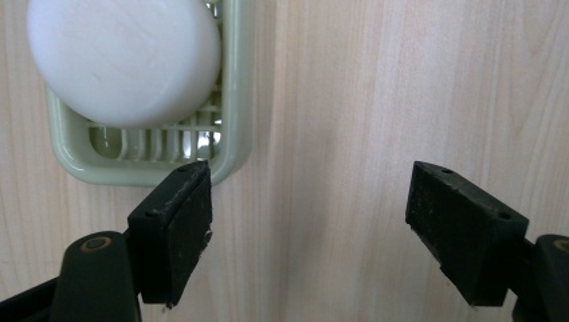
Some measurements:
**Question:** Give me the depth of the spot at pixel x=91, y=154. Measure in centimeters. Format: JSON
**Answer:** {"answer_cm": 13.7}

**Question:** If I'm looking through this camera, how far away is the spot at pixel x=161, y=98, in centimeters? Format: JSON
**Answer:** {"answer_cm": 10.6}

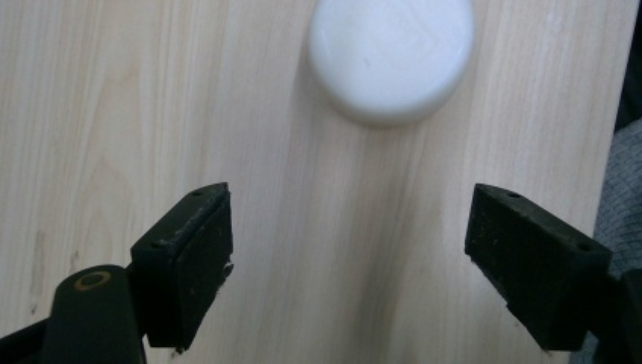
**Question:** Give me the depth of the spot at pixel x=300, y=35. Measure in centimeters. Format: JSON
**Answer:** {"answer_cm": 16.6}

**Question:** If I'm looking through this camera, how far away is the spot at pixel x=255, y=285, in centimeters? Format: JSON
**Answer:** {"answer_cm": 17.5}

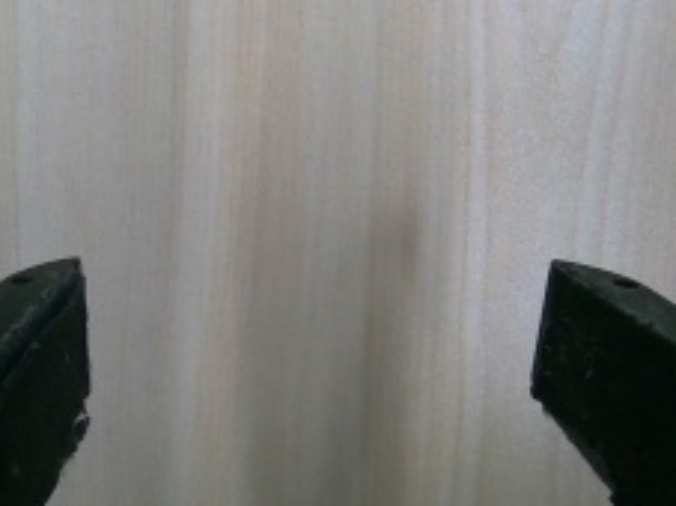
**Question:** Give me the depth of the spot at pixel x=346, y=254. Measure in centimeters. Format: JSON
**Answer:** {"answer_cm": 15.1}

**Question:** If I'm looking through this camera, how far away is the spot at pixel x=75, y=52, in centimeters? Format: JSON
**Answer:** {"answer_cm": 14.2}

